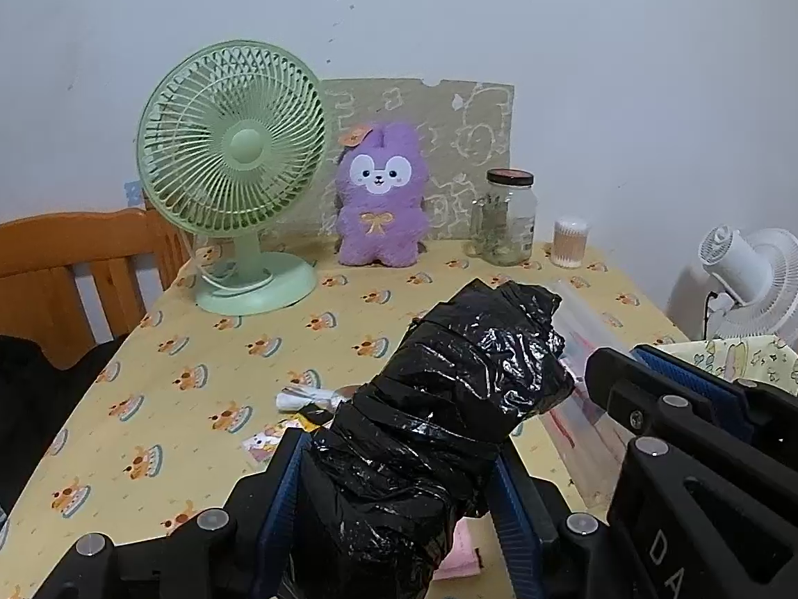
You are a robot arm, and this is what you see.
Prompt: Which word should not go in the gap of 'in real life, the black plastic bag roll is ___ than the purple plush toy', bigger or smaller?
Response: bigger

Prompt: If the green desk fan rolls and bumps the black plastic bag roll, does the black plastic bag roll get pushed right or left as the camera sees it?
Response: right

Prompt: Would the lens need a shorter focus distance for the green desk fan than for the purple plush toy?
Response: yes

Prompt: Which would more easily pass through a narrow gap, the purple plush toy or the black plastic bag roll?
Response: the black plastic bag roll

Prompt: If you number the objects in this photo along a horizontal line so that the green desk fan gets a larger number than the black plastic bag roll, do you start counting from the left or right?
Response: right

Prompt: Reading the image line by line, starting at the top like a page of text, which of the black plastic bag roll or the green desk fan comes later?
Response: the black plastic bag roll

